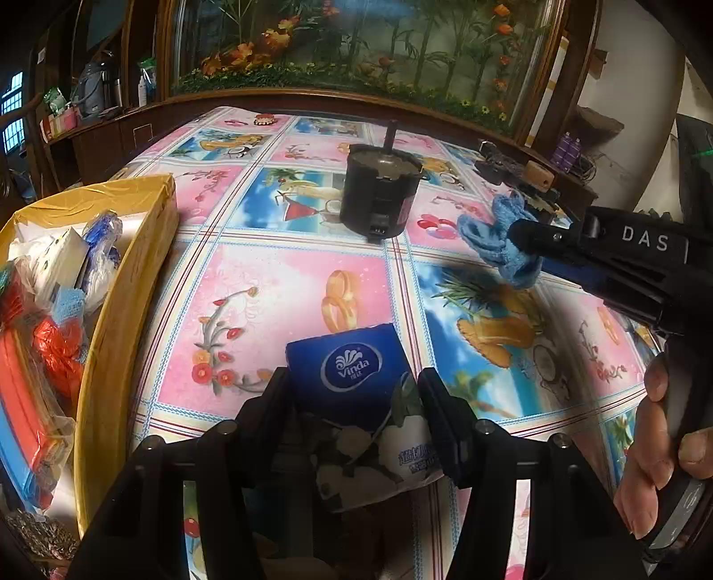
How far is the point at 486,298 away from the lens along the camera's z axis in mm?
196

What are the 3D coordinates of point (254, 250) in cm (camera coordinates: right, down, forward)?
(-7.4, -3.7, 18.7)

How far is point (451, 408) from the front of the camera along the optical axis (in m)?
0.09

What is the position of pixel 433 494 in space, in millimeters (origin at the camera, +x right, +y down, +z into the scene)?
(36, 90, 101)

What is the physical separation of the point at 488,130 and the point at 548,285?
4.124 ft

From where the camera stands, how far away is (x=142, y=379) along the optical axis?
0.11 meters

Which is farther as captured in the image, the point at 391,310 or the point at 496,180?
the point at 496,180

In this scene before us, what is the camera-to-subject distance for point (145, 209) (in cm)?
17.2

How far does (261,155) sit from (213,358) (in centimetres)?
28.5

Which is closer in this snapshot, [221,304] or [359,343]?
[359,343]

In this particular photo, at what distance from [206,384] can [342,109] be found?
122.2 cm

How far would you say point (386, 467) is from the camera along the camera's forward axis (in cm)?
8.4

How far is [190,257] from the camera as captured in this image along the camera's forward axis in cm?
17.1

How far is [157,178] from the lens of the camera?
0.16m

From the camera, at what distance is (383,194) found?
186 mm

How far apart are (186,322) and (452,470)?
0.497 ft

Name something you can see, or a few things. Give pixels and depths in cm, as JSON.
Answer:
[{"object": "big yellow cardboard box", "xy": [134, 286], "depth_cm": 11.5}, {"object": "black round motor", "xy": [379, 196], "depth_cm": 18.8}]

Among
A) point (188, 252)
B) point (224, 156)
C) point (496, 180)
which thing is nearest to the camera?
point (188, 252)
